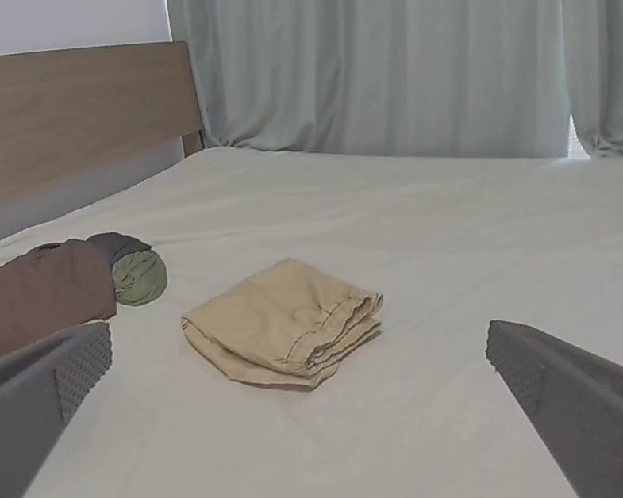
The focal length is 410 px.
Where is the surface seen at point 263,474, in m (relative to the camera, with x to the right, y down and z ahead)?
(-0.049, 0.243, 0.436)

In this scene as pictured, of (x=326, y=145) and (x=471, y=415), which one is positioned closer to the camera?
(x=471, y=415)

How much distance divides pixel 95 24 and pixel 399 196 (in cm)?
118.1

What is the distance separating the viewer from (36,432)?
7.4cm

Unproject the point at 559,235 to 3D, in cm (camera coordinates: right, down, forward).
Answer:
(50.6, -0.4, 78.7)

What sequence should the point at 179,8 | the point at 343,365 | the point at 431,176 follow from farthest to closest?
1. the point at 179,8
2. the point at 431,176
3. the point at 343,365

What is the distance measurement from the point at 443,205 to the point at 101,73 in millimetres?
1152

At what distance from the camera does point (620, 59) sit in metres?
1.001

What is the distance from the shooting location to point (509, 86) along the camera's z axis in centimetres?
119.4

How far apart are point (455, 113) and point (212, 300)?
106.6 centimetres

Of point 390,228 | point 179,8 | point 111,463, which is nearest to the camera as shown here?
point 111,463

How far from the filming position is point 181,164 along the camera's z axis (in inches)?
59.91

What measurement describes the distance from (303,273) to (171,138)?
3.542 feet

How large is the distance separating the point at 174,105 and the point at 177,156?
217mm

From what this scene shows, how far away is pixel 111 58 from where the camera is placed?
121.7 centimetres

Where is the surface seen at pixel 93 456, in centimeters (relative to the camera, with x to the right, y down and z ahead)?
(-24.7, 25.7, 45.0)

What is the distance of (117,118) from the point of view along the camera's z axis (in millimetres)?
1293

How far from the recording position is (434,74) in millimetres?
1267

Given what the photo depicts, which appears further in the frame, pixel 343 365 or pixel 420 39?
pixel 420 39

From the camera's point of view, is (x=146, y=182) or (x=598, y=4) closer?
(x=598, y=4)

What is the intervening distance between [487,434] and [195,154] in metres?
1.494

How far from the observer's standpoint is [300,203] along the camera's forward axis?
3.625ft

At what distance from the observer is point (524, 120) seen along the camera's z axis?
1.224 metres
